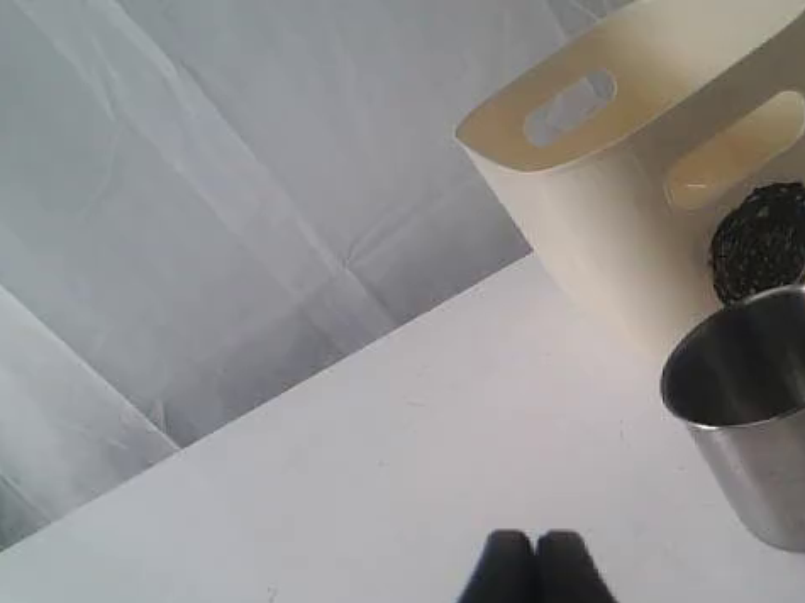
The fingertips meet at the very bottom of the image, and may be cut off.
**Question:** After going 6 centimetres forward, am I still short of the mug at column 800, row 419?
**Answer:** Yes

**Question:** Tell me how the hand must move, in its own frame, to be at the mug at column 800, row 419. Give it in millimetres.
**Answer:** Right 92 millimetres, down 44 millimetres and forward 159 millimetres

